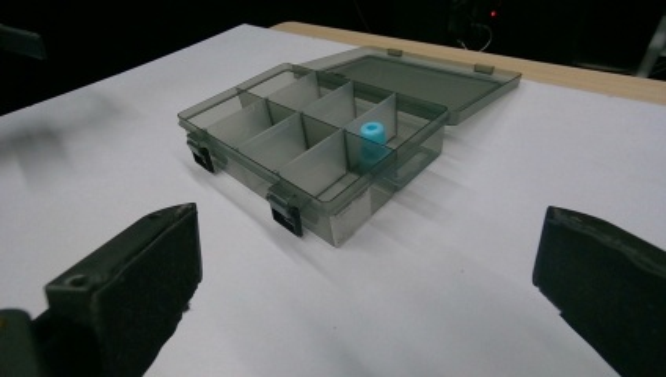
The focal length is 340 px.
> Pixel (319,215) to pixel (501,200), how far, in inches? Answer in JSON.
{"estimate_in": 4.9}
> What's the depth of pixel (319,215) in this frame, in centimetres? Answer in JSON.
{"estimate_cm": 20.5}
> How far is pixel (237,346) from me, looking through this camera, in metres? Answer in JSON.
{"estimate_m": 0.181}
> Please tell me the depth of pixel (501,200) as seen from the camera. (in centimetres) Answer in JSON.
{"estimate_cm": 23.0}
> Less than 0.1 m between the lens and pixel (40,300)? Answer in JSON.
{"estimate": false}
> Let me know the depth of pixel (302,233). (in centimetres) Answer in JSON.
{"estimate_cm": 22.5}
